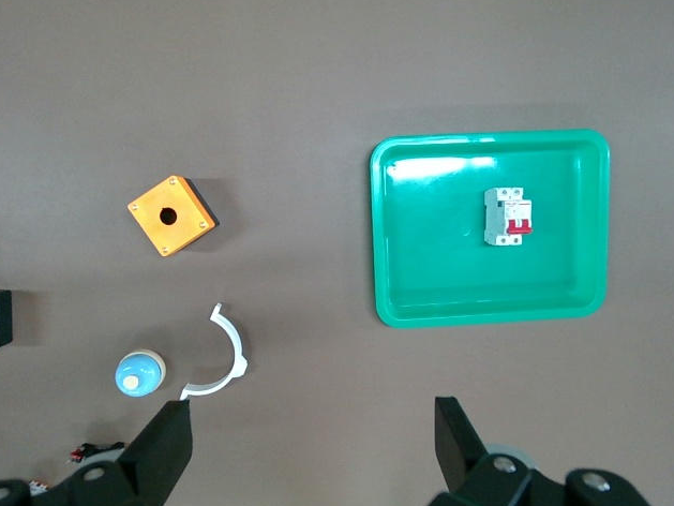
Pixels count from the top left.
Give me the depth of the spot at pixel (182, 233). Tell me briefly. I'd estimate 52.2 cm.
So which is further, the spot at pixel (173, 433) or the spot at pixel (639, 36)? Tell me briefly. That's the spot at pixel (639, 36).
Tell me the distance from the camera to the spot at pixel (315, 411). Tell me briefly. Somewhere near 62.4 cm.
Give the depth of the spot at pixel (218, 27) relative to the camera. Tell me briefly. It's about 55.4 cm away.
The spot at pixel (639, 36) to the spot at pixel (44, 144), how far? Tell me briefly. Close to 83.8 cm.
